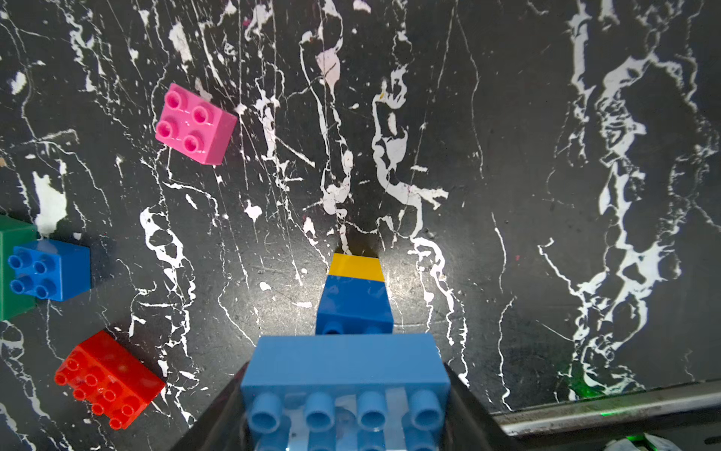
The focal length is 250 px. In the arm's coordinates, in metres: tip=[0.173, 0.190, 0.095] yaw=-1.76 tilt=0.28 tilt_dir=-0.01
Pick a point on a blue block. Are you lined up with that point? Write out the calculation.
Blue block: at (357, 296)
Where the gripper would land: (352, 372)
Error right in the picture ≈ 0.001 m
Error up in the picture ≈ 0.014 m
Picture right, in the arm's axes = (cos(yaw), sin(yaw)) = (cos(-1.76), sin(-1.76)) = (-0.188, -0.982)
Picture up, in the arm's axes = (-sin(yaw), cos(yaw)) = (0.982, -0.188)
Move = error right × picture right + error up × picture up = 0.001 × (-0.188, -0.982) + 0.014 × (0.982, -0.188) = (0.014, -0.004) m
New position = tip + move = (0.173, 0.190) + (0.014, -0.004) = (0.187, 0.186) m
Distance to move = √(0.014² + (-0.004)²) = 0.015 m
Lined up (within 0.02 m)? 0.015 < 0.02, so yes
